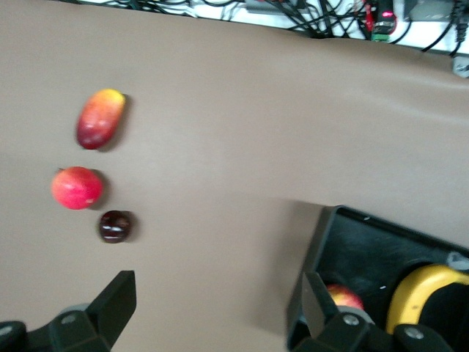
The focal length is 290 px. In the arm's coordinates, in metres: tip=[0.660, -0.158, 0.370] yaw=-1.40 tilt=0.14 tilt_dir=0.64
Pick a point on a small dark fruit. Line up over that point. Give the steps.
Small dark fruit: at (115, 226)
Going straight down, the gripper lands at: (244, 219)
Offset right in the image: about -0.229 m
Offset up in the image: about -0.005 m
Image right, in the arm's axes = (cos(yaw), sin(yaw)) = (cos(-1.40), sin(-1.40)) = (0.170, -0.985)
Image up, in the arm's axes = (-sin(yaw), cos(yaw)) = (0.985, 0.170)
Move = offset right * image right + offset up * image up = -0.229 * (0.170, -0.985) + (-0.005) * (0.985, 0.170) = (-0.044, 0.225) m
Target = tip + move = (0.660, -0.158) + (-0.044, 0.225) = (0.616, 0.067) m
Length of the move = sqrt((-0.044)^2 + 0.225^2) = 0.229 m
Lined up before the move (within 0.02 m)? 0.229 >= 0.02, so no
